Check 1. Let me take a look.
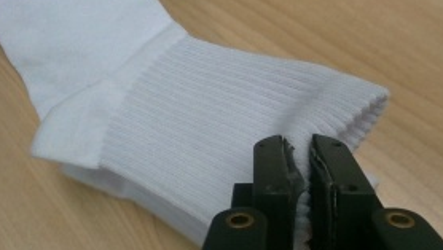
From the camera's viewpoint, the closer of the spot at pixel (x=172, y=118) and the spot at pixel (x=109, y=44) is the spot at pixel (x=172, y=118).
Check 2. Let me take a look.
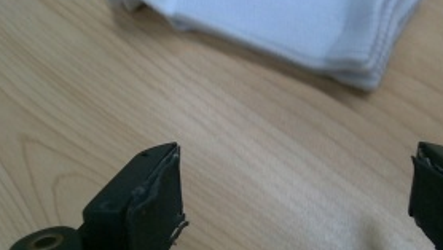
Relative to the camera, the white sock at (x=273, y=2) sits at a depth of 17.8 centimetres.
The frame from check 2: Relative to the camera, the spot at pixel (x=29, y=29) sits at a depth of 20.8 centimetres.
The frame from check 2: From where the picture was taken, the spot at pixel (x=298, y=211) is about 13.1 centimetres away.
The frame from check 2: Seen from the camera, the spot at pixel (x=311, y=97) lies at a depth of 15.5 centimetres.
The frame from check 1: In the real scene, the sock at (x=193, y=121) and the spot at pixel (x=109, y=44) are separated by 7.3 centimetres, point to point.
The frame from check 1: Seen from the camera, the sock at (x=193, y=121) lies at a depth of 14.0 centimetres.
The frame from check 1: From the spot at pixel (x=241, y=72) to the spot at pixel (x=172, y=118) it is 3.4 centimetres.
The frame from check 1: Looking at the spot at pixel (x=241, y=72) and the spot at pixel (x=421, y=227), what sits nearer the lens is the spot at pixel (x=421, y=227).
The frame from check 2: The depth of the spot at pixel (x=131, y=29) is 19.6 centimetres.
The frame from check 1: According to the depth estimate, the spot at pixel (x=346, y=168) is 8.1 centimetres from the camera.
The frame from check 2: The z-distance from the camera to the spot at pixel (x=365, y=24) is 14.5 centimetres.
